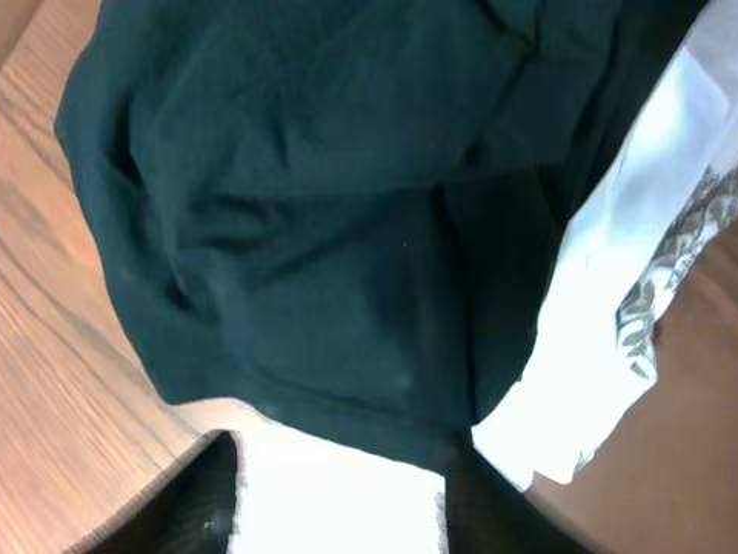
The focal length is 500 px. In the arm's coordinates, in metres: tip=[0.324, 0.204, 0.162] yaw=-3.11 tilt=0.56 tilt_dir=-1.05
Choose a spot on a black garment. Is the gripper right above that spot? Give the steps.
Black garment: pixel (315, 143)
Going straight down, the gripper lands at: (382, 395)
Offset right in the image ≈ -0.012 m
Offset up in the image ≈ 0.069 m
Image right, in the arm's axes = (cos(yaw), sin(yaw)) = (cos(-3.11), sin(-3.11)) = (-1.000, -0.032)
Image up, in the arm's axes = (-sin(yaw), cos(yaw)) = (0.032, -1.000)
Move = offset right · image right + offset up · image up = -0.012 · (-1.000, -0.032) + 0.069 · (0.032, -1.000) = (0.014, -0.069) m
Target = tip + move = (0.324, 0.204) + (0.014, -0.069) = (0.338, 0.135) m
Length of the move = √(0.014² + (-0.069)²) = 0.070 m
Lined up (within 0.02 m)? 0.070 ≥ 0.02, so no
